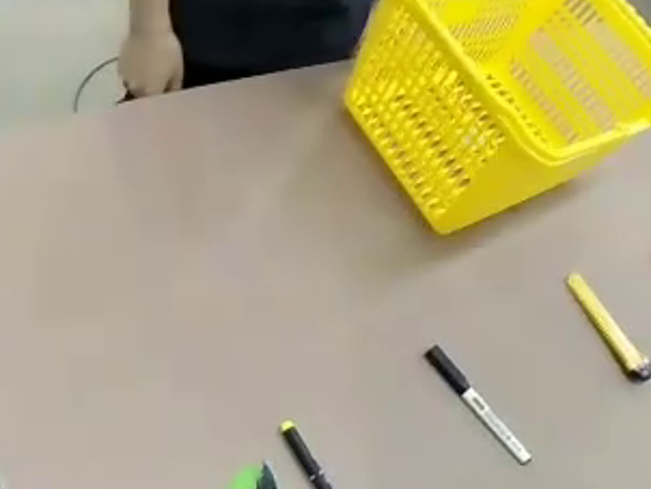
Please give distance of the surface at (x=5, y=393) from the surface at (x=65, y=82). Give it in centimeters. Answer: approx. 143.9 centimeters
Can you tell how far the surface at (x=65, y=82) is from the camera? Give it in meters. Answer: approx. 1.813 meters
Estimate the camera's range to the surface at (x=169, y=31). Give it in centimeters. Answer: approx. 93.5 centimeters
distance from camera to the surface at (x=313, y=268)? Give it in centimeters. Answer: approx. 69.6 centimeters
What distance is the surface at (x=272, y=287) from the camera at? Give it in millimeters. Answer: approx. 667 millimeters
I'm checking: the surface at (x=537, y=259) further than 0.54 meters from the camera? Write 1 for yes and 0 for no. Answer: 1
